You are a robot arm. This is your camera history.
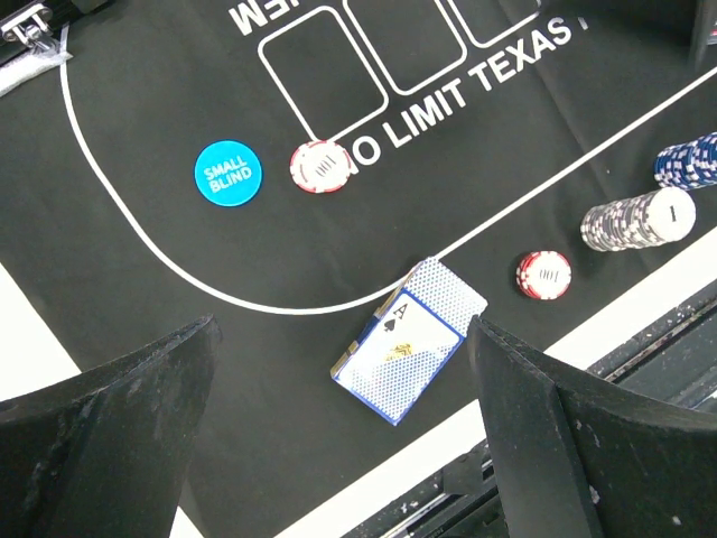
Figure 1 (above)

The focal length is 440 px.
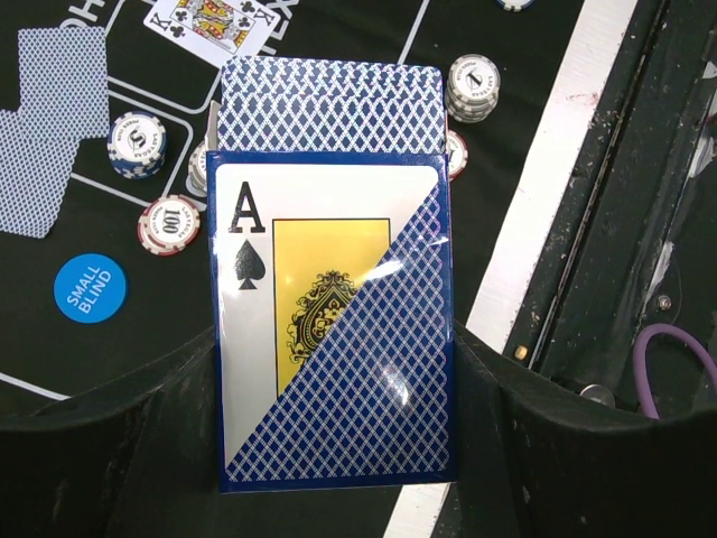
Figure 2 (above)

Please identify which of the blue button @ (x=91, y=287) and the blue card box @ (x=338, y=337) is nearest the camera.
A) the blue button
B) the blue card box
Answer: B
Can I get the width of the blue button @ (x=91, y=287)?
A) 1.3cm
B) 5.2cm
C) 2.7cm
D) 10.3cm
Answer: B
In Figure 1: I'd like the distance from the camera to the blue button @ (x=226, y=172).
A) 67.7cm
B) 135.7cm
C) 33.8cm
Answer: C
